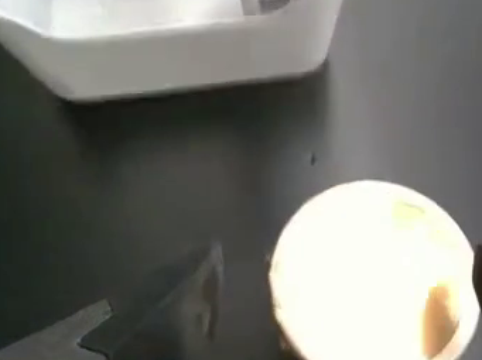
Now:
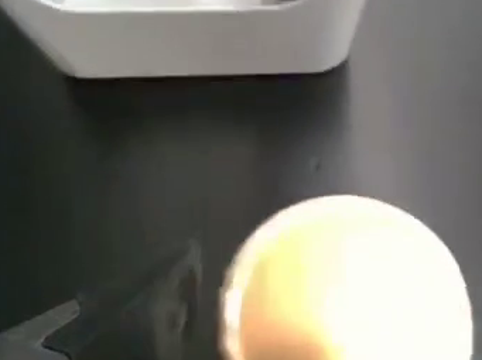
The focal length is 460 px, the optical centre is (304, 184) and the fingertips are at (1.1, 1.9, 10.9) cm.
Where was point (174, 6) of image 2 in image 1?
[159, 24]
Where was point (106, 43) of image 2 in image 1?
[103, 65]
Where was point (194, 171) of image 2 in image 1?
[194, 178]
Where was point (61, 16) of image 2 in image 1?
[54, 44]
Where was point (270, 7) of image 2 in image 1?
[254, 19]
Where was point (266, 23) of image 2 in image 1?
[252, 35]
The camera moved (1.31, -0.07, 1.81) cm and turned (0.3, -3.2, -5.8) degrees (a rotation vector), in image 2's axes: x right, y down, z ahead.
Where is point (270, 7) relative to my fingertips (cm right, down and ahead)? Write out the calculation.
Same point in image 1: (254, 19)
Lens distortion: small
With the camera's turn undone = (254, 19) rotated by (-0.3, 3.2, 5.8) degrees = (297, 19)
Shift in x = 297 - 270 = 27 px
Pixels from centre = 297 - 304 = -7 px
Depth = (focal length · move right - pixels from centre · move ahead) / shift = (460 · 1.31 - (-7) · 1.81) / 27 = (602.6 - (-12.67)) / 27 = 615.27 / 27 = 22.8 cm
Right of the camera = (x - centre x) · depth / focal length = (270 - 304) · 22.8 / 460 = -1.7 cm
Down from the camera = (y - centre y) · depth / focal length = (7 - 184) · 22.8 / 460 = -8.8 cm
From the fingertips = (right, down, depth) - fingertips = (-1.7, -8.8, 22.8) - (1.1, 1.9, 10.9) = (-2.8, -10.7, 11.9) cm
Between the fingers? no
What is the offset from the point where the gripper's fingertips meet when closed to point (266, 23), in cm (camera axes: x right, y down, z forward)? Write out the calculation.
Same point in image 1: (252, 35)
Lens distortion: small
With the camera's turn undone = (252, 35) rotated by (-0.3, 3.2, 5.8) degrees = (293, 35)
Shift in x = 293 - 266 = 27 px
Pixels from centre = 293 - 304 = -11 px
Depth = (focal length · move right - pixels from centre · move ahead) / shift = (460 · 1.31 - (-11) · 1.81) / 27 = (602.6 - (-19.91)) / 27 = 622.51 / 27 = 23.1 cm
Right of the camera = (x - centre x) · depth / focal length = (266 - 304) · 23.1 / 460 = -1.9 cm
Down from the camera = (y - centre y) · depth / focal length = (23 - 184) · 23.1 / 460 = -8.1 cm
From the fingertips = (right, down, depth) - fingertips = (-1.9, -8.1, 23.1) - (1.1, 1.9, 10.9) = (-3.0, -10.0, 12.2) cm
Between the fingers? no
